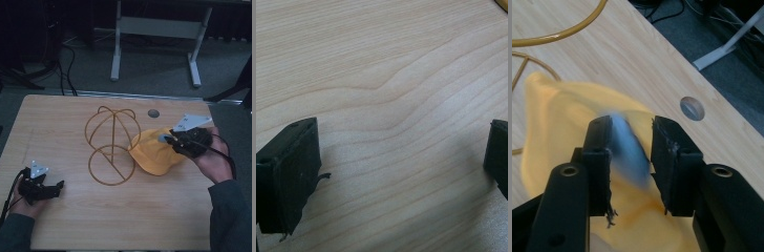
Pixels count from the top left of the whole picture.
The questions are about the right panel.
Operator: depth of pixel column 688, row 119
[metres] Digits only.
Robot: 0.400
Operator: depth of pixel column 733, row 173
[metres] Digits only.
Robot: 0.072
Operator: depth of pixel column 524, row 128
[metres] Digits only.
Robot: 0.275
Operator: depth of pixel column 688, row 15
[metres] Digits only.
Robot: 1.680
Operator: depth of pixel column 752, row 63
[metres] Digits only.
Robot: 1.701
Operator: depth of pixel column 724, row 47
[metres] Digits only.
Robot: 1.563
